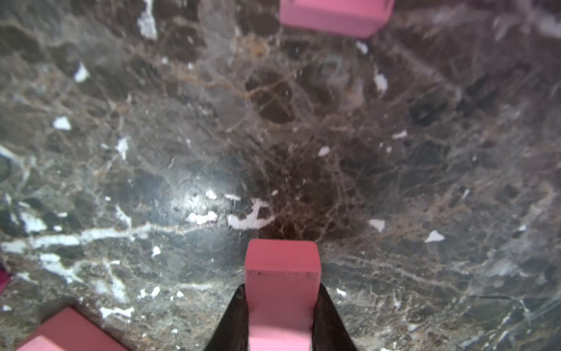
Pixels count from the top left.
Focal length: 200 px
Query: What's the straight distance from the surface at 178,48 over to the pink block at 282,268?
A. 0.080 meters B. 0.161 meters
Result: A. 0.080 meters
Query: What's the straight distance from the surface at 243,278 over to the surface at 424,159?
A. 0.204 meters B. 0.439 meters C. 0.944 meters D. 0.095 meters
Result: D. 0.095 meters
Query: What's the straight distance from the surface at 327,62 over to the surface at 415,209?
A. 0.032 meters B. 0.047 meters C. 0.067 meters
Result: C. 0.067 meters
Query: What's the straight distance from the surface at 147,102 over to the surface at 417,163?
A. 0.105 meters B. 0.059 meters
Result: A. 0.105 meters
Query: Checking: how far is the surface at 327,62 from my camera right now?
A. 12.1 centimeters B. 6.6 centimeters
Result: B. 6.6 centimeters
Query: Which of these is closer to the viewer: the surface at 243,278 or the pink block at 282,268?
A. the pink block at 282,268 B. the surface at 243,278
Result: A. the pink block at 282,268
